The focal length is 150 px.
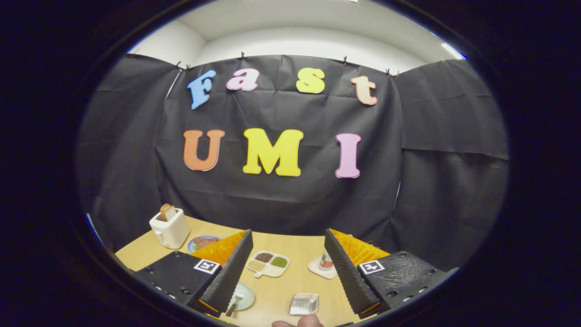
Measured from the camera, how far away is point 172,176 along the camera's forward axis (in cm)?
75.7

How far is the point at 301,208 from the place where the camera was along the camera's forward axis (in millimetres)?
851

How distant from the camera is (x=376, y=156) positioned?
845 millimetres

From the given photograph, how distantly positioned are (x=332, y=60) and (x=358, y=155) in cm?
85.8

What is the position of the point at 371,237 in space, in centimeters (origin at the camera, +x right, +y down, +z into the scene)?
(56.7, 60.1, 84.5)

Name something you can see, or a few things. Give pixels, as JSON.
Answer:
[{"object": "plate", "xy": [245, 297]}]

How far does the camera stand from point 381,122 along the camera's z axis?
822 millimetres

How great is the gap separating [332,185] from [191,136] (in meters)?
0.98

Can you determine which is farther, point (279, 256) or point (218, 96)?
point (218, 96)

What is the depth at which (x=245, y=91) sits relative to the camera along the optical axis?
0.78 m

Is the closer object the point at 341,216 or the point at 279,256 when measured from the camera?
the point at 279,256

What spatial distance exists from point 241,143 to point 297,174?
0.39 metres

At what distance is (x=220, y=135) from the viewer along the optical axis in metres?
0.80

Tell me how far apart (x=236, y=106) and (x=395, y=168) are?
3.685 ft

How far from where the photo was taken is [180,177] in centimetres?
76.8

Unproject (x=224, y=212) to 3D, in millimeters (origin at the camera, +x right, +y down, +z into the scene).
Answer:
(-445, 341, 815)

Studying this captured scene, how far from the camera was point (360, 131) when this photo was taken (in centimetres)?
83.6
